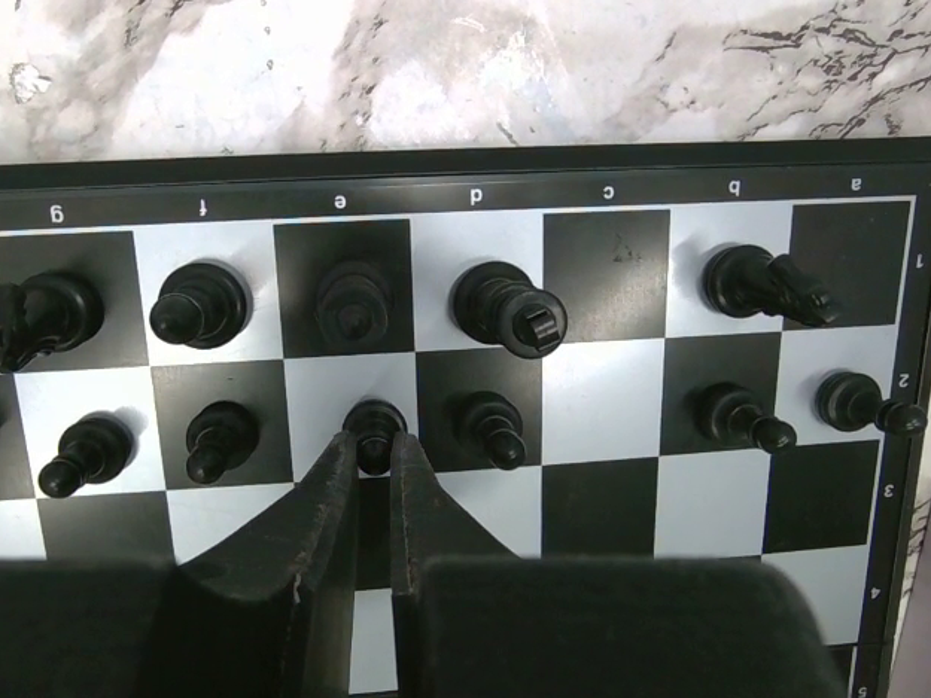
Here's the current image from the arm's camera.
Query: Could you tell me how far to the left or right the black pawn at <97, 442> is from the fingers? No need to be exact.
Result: Left by 7cm.
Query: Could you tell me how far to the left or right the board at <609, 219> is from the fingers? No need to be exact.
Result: Right by 6cm.
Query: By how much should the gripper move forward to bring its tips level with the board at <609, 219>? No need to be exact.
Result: 4cm.
